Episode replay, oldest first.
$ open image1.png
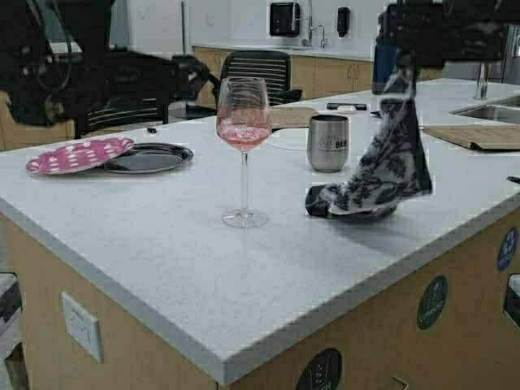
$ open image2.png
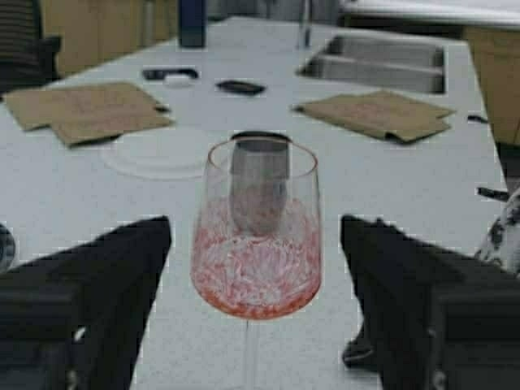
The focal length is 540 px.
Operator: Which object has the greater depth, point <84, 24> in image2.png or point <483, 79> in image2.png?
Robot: Point <84, 24> in image2.png sits farther back.
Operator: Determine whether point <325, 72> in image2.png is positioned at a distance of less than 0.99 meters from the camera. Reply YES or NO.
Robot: NO
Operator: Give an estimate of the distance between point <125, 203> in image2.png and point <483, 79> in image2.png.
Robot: I'd say 3.05 meters.
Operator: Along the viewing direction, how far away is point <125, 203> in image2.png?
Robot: About 0.71 meters.
